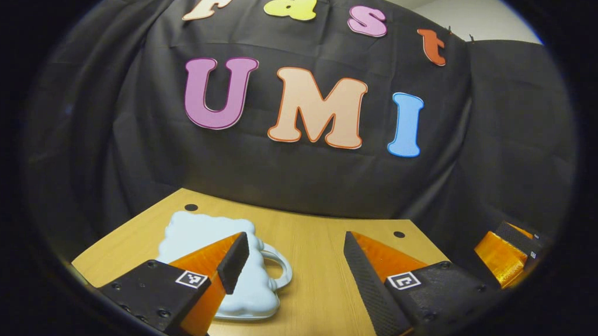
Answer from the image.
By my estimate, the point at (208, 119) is 608 millimeters from the camera.
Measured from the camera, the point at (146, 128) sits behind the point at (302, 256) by 124 millimeters.
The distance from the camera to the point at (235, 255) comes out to 112 millimeters.
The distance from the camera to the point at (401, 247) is 563 millimeters.
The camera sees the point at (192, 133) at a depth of 637 millimeters.
